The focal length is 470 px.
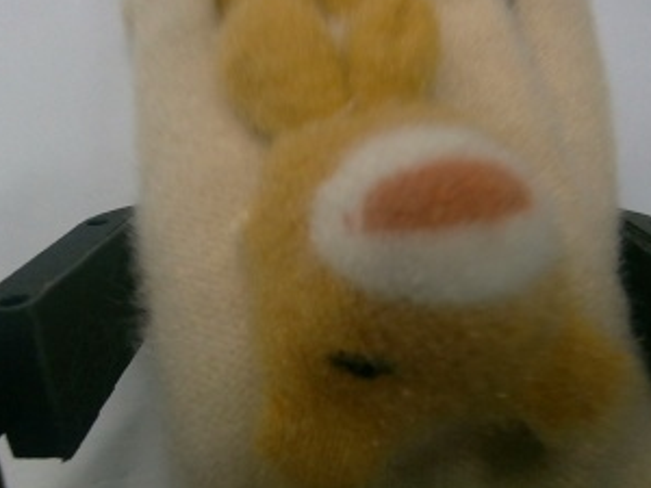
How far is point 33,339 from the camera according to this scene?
62 millimetres

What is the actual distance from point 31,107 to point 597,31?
0.472ft

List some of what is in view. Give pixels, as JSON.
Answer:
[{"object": "plush glove", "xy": [391, 248]}]

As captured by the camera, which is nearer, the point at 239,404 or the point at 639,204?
the point at 239,404

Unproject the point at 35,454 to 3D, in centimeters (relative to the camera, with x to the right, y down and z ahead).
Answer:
(-4.0, 2.9, 6.6)

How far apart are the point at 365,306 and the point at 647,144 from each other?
94 millimetres

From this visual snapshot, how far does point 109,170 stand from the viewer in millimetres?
113

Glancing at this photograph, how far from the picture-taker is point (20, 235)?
110mm

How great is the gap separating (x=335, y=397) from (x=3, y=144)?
10.4cm

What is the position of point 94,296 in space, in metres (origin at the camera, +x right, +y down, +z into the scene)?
(-0.035, 0.008, 0.073)

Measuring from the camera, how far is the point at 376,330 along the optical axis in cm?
6.3

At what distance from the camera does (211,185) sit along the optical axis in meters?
0.07

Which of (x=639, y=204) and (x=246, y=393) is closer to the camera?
(x=246, y=393)

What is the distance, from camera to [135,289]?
8.4 centimetres

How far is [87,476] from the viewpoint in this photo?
9.0 cm

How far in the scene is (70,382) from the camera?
0.07 metres
